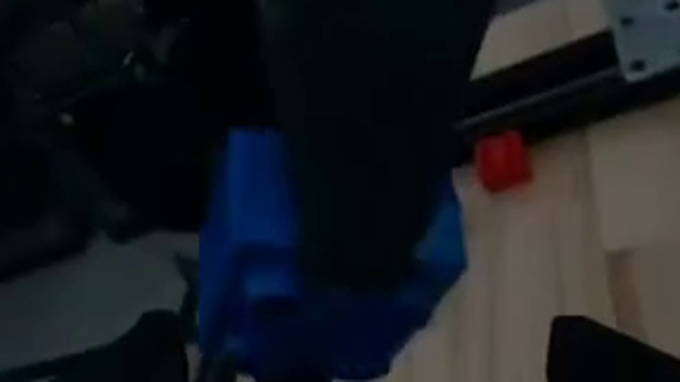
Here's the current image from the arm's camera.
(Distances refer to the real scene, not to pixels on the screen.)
Measure the straight-line distance from the point at [58, 191] to the point at [458, 347]. Round it. Tell me briefly.
Around 99 inches.
Judging by depth only, is the point at [344, 195] nearer to the viewer than the point at [458, 347]?
Yes.
In terms of depth, which comes first from the camera: the point at [8, 27] or the point at [489, 252]? Tell me briefly.
Going with the point at [489, 252].
Need to know if the point at [58, 191] is further from the camera than the point at [382, 107].
Yes.
In this picture, how far from the camera is the point at [678, 274]? Round it. Tell me briefly.
Close to 16 inches.
Roughly how far is the point at [382, 107] from the point at [489, 252] in the actual scene? Round it. Tell me briefly.
Around 15 inches, point to point.
